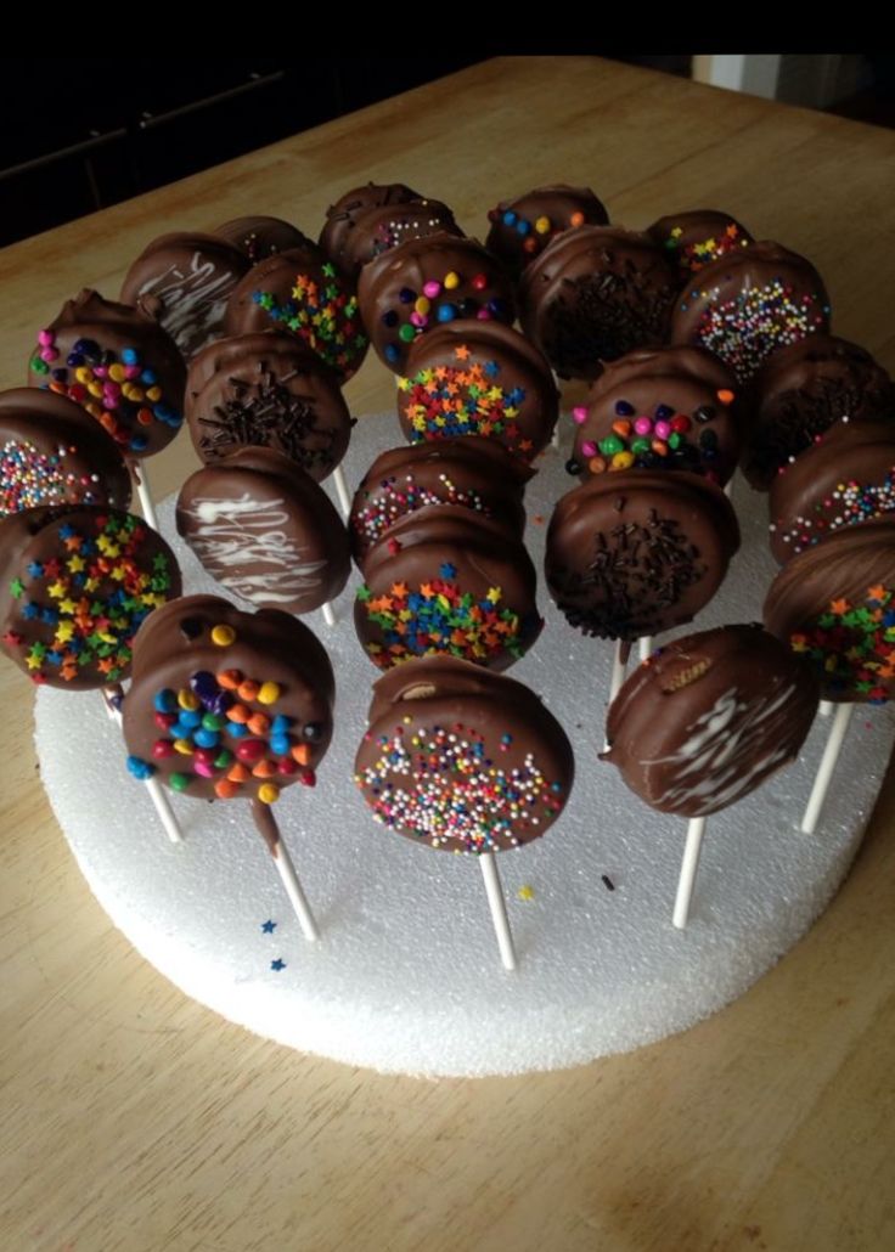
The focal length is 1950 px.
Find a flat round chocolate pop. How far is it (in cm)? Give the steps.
Pixel: (462, 757)
Edge pixels: (370, 717), (564, 802)
Size in the image = sqrt((564 - 370)^2 + (802 - 717)^2) = 212 px
True size ≈ 5.0 cm
Depth = focal length * true size / size in the image = 1950 * 5.0 / 212 = 46.0 cm
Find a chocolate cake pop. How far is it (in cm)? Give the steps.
Pixel: (711, 720)
Edge pixels: (622, 773), (801, 663)
Size in the image = sqrt((801 - 622)^2 + (773 - 663)^2) = 210 px
True size ≈ 4.9 cm
Depth = focal length * true size / size in the image = 1950 * 4.9 / 210 = 45.5 cm
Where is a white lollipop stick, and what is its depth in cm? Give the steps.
Pixel: (151, 783)
Edge pixels: (105, 687), (179, 842)
Size in the image = sqrt((179 - 105)^2 + (842 - 687)^2) = 172 px
True size ≈ 4.7 cm
Depth = focal length * true size / size in the image = 1950 * 4.7 / 172 = 53.3 cm
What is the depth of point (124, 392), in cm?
56.4
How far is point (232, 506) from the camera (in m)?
0.51
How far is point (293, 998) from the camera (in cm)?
49.4
